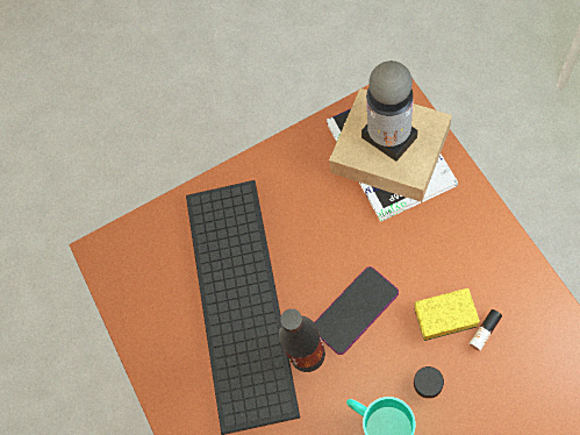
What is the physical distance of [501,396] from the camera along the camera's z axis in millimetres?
1178

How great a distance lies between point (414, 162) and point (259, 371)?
1.446ft

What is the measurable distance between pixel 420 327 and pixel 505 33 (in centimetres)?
144.9

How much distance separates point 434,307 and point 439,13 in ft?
4.859

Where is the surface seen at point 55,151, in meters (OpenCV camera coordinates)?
(-0.750, -0.210, 2.393)

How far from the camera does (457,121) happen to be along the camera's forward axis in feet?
7.429

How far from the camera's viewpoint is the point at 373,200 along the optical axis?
4.319ft

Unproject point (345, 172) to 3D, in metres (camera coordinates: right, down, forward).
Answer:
(0.099, -0.079, 1.318)

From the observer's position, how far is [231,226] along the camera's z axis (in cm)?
133.0

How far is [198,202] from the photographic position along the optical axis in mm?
1354

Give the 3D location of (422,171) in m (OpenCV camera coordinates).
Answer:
(0.227, -0.079, 1.269)

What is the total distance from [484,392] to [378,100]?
0.494 m

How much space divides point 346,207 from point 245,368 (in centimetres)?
33.6

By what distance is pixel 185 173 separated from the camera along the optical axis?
90.81 inches

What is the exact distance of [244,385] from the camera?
47.92 inches

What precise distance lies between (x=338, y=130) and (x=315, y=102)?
99.1cm

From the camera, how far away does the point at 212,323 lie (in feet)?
4.147

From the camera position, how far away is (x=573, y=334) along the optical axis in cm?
120.1
